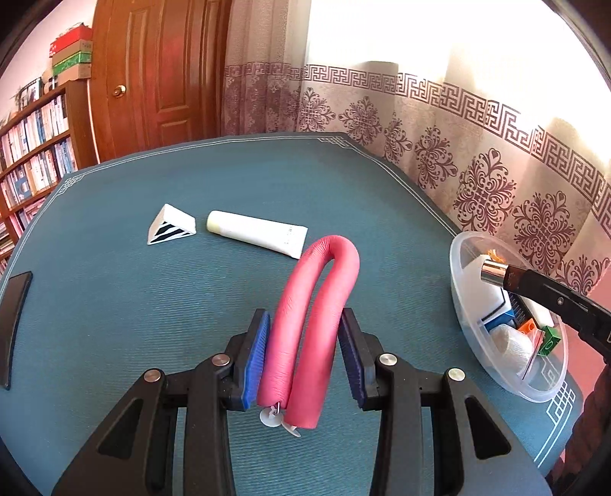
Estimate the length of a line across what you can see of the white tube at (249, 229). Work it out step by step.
Real size ≈ 10.0 cm
Edges: (207, 219), (303, 243)
Apparent size = √((303 - 207)² + (243 - 219)²) = 99 px
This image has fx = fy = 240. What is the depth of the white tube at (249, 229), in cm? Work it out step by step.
Distance from the camera = focal length · real size / apparent size = 240 · 10.0 / 99 = 24.2 cm
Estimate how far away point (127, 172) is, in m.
0.342
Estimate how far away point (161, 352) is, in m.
0.142
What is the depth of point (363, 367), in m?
0.074
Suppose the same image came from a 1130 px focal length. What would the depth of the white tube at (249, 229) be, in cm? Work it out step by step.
Distance from the camera = focal length · real size / apparent size = 1130 · 10.0 / 99 = 114.1 cm
